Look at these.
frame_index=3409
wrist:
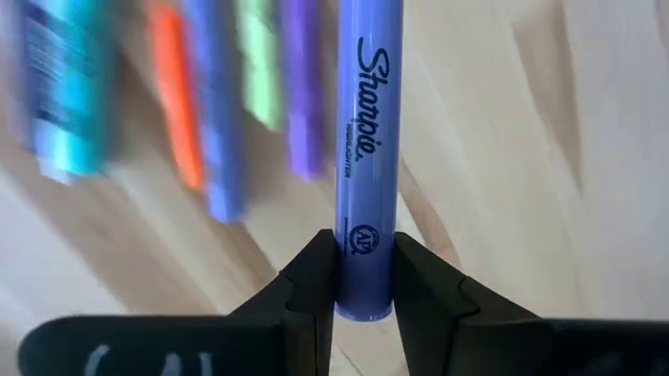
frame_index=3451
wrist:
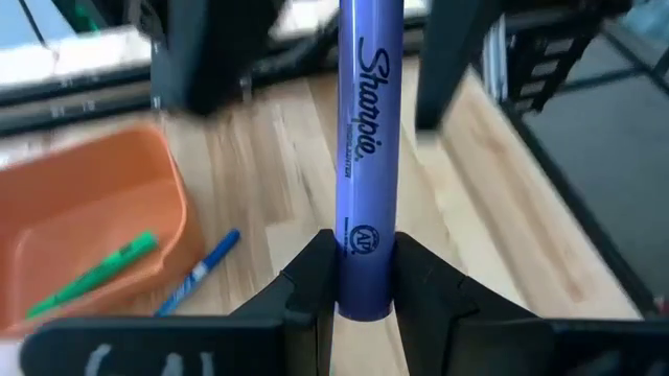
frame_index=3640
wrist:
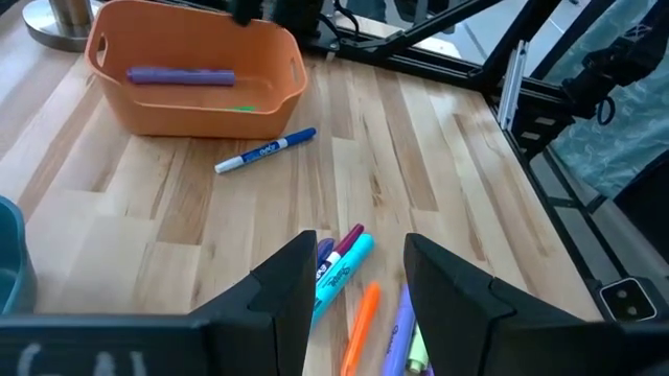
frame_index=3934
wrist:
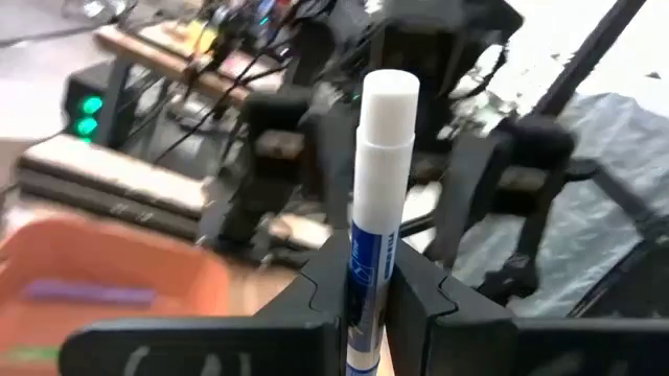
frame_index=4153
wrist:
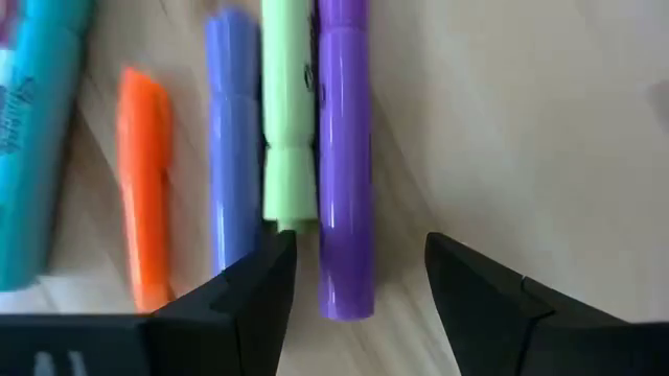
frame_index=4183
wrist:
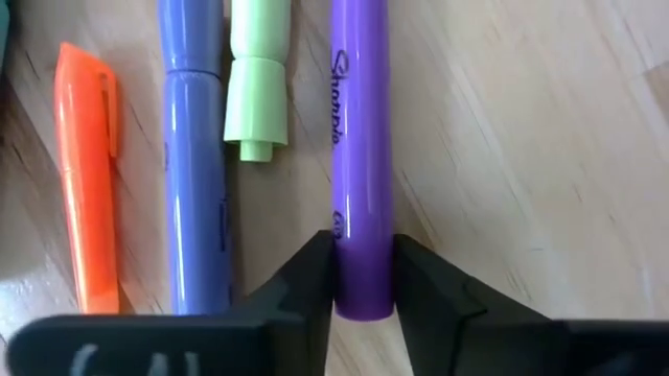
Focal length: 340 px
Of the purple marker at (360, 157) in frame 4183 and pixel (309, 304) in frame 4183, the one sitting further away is the purple marker at (360, 157) in frame 4183.
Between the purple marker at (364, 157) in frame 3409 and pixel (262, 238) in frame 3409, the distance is 124 millimeters.
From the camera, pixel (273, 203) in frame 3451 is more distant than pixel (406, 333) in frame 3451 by 280 millimeters.
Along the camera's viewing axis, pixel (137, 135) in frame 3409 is 171 millimeters out.
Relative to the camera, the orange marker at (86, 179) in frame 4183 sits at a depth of 97 millimeters.
